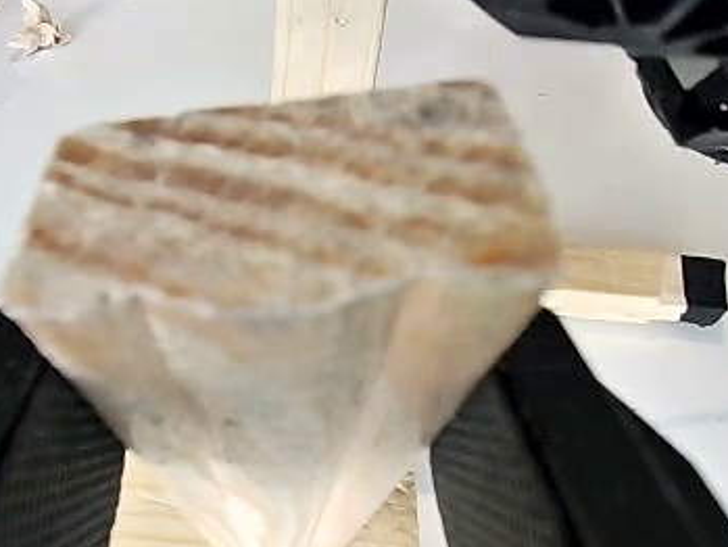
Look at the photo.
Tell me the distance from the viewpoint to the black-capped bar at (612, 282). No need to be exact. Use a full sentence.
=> The z-distance from the camera to the black-capped bar at (612, 282) is 29 cm.
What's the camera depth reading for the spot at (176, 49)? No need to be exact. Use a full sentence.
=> The depth of the spot at (176, 49) is 45 cm.
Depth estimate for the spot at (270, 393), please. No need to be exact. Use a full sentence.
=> Along the camera's viewing axis, the spot at (270, 393) is 6 cm out.
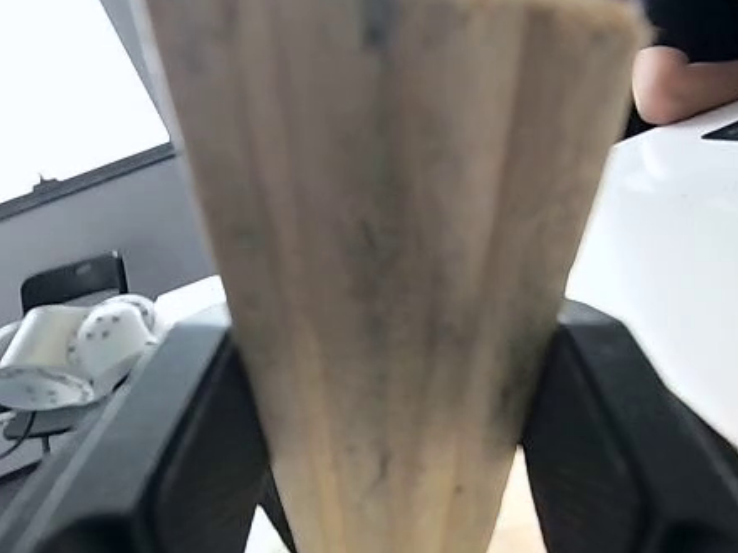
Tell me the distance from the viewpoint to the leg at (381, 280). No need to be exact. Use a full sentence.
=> The z-distance from the camera to the leg at (381, 280) is 6 cm.
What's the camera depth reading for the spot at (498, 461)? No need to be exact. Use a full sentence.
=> The depth of the spot at (498, 461) is 8 cm.
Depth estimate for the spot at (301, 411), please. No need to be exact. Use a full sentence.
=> Along the camera's viewing axis, the spot at (301, 411) is 7 cm out.
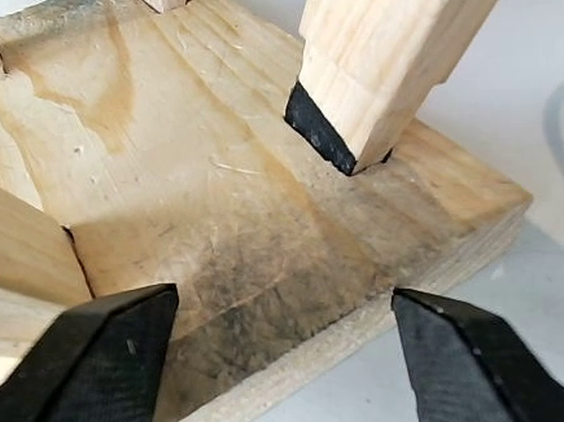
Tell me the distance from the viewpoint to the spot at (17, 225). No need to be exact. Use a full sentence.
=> The z-distance from the camera to the spot at (17, 225) is 10 cm.
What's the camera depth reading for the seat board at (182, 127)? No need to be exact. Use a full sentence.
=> The depth of the seat board at (182, 127) is 15 cm.
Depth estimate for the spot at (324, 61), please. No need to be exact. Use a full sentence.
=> Along the camera's viewing axis, the spot at (324, 61) is 12 cm out.
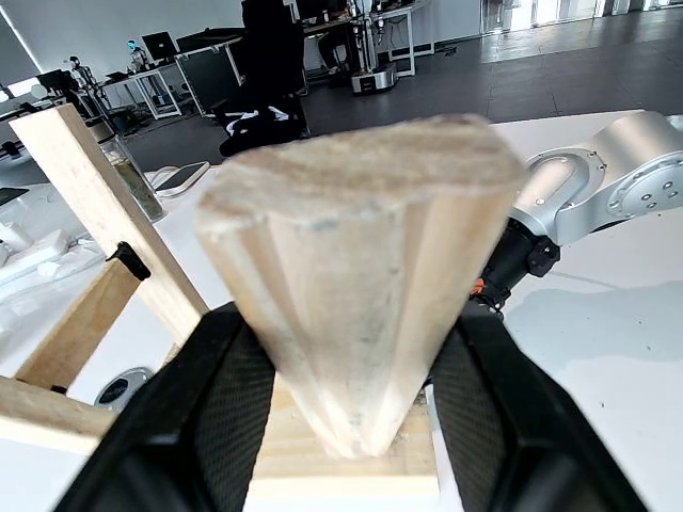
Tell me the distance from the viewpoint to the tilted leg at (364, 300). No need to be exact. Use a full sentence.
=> The z-distance from the camera to the tilted leg at (364, 300) is 6 cm.
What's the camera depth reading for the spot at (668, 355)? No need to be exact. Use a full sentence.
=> The depth of the spot at (668, 355) is 24 cm.
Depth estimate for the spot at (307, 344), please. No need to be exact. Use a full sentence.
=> Along the camera's viewing axis, the spot at (307, 344) is 7 cm out.
